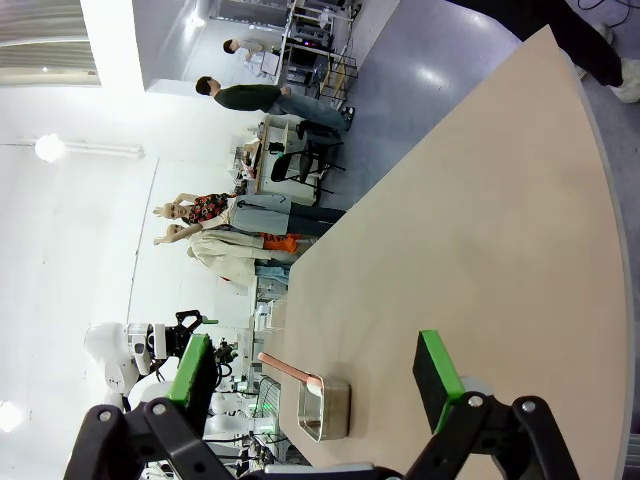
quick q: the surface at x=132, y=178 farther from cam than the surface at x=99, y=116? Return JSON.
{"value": true}
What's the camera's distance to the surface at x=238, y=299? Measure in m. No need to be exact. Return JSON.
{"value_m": 5.0}
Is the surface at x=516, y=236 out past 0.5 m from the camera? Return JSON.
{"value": false}
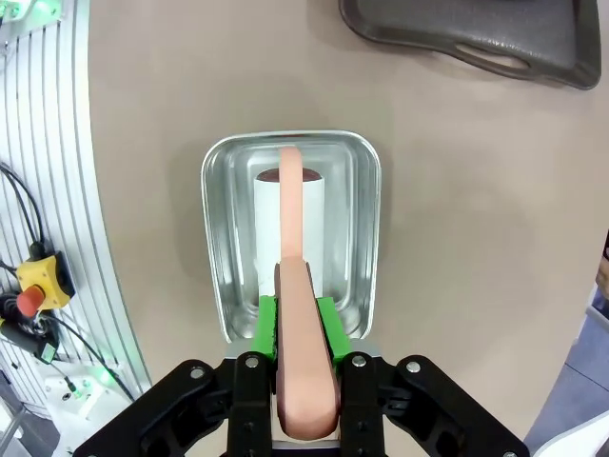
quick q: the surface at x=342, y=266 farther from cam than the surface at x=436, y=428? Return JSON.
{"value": true}
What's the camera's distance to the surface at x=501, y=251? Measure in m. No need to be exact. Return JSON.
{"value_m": 0.3}
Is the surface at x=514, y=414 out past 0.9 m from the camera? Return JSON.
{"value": false}
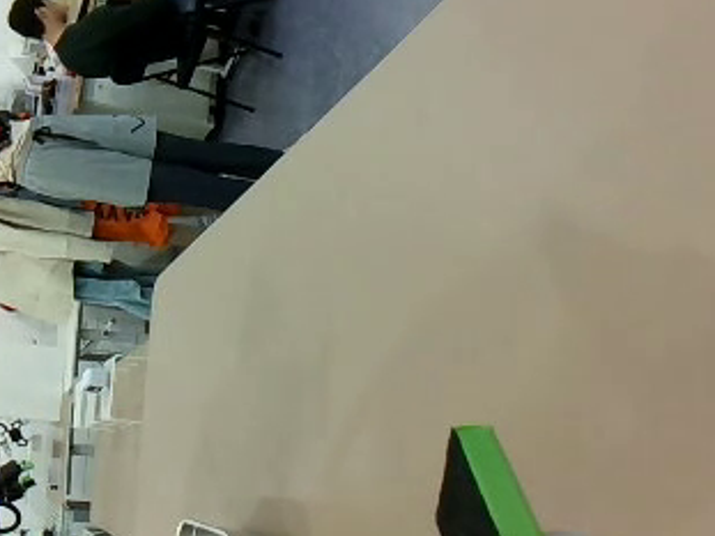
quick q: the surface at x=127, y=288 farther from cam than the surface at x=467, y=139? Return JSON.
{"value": true}
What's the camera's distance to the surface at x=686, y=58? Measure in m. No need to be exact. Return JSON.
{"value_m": 0.3}
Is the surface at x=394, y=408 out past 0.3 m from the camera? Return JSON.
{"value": true}
